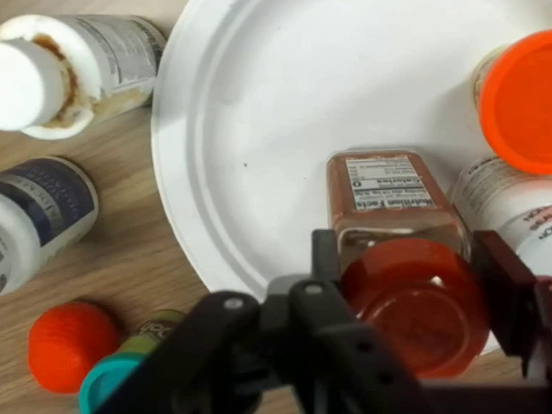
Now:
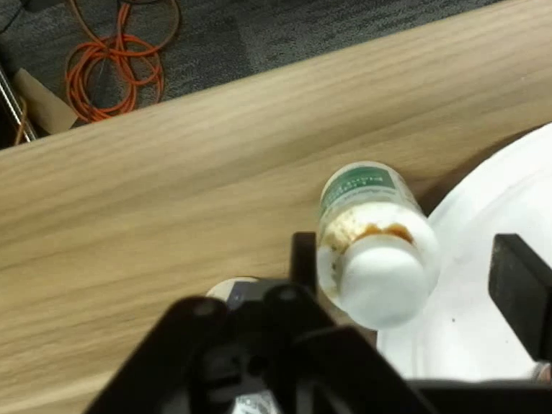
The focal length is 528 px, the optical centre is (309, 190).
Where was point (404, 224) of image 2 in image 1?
[49, 34]
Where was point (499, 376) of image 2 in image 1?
[306, 214]
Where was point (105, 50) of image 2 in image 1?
hidden
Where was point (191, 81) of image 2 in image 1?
hidden
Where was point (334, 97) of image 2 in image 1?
out of view
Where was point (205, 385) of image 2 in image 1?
on the gripper
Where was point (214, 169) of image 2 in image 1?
out of view
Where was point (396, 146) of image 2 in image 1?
out of view
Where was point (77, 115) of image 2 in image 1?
hidden
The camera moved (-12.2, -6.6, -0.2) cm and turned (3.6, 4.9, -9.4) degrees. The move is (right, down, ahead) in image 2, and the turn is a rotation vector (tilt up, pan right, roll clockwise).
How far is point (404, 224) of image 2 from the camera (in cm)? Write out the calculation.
Match in image 1: (49, 34)
Lens distortion: small
Corrected for the turn = (49, 34) rotated by (-3.6, -4.9, 9.4) degrees = (24, 18)
Shift in x = 24 − 404 = -380 px
Pixels from centre = 24 − 309 = -285 px
Depth = (focal length × move right − pixels from centre × move ahead) ÷ shift = (528 × (-12.2) − (-285) × (-0.2)) ÷ (-380) = (-6441.6 − 57) ÷ (-380) = -6498.6 ÷ (-380) = 17.1 cm
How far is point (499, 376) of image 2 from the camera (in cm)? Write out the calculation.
Match in image 1: (306, 214)
Lens distortion: small
Corrected for the turn = (306, 214) rotated by (-3.6, -4.9, 9.4) degrees = (254, 243)
Shift in x = 254 − 499 = -245 px
Pixels from centre = 254 − 309 = -55 px
Depth = (focal length × move right − pixels from centre × move ahead) ÷ shift = (528 × (-12.2) − (-55) × (-0.2)) ÷ (-245) = (-6441.6 − 11) ÷ (-245) = -6452.6 ÷ (-245) = 26.3 cm
